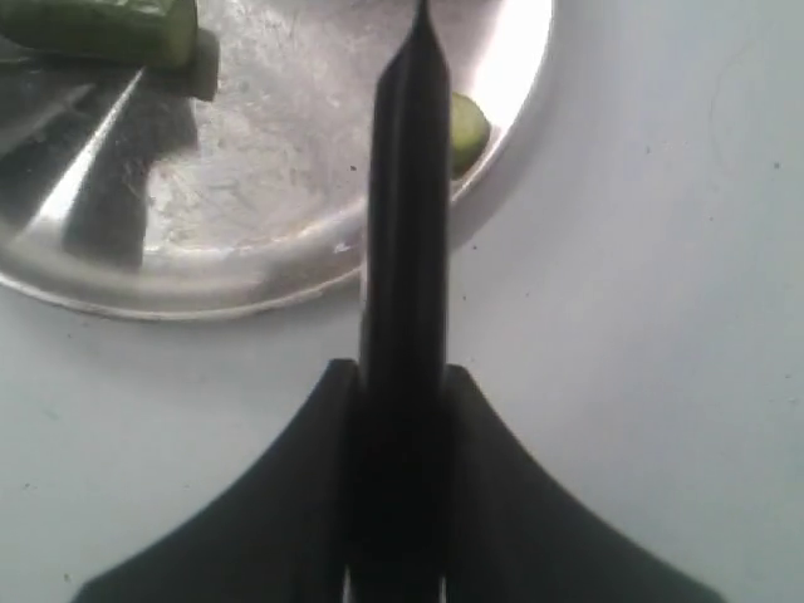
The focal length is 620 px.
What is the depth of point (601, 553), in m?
0.07
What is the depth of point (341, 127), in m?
0.24
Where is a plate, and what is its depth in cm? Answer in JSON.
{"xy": [155, 204], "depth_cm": 23.4}
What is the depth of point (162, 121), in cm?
24.1
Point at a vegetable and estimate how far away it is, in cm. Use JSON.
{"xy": [470, 126], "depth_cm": 22.9}
